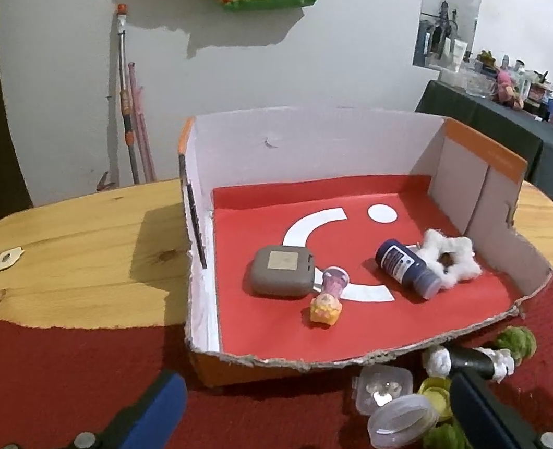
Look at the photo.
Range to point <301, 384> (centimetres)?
about 18 centimetres

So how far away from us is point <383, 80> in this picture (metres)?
about 1.20 metres

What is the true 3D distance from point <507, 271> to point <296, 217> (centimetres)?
about 22 centimetres

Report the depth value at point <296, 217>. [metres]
about 0.33 metres

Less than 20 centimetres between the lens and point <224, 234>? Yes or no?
no

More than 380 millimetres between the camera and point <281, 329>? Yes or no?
no

